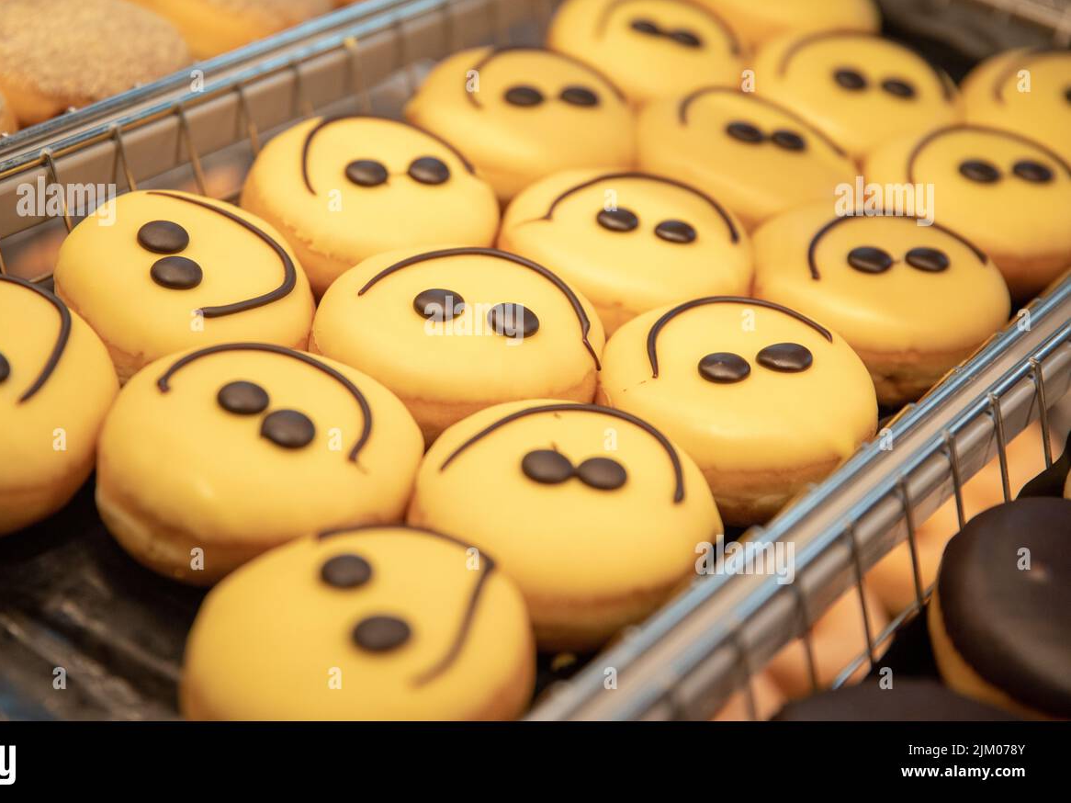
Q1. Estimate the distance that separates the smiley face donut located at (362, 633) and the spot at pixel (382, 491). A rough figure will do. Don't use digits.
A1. eight centimetres

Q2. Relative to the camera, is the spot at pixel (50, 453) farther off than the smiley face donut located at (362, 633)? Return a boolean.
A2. true

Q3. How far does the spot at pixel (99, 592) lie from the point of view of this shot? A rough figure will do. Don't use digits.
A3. fifty-two centimetres

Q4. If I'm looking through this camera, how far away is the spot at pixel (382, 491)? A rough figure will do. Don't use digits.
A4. fifty-one centimetres

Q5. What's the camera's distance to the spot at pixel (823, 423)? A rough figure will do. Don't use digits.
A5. fifty-five centimetres

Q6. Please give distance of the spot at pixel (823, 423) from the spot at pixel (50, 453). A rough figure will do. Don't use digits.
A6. twenty-four centimetres

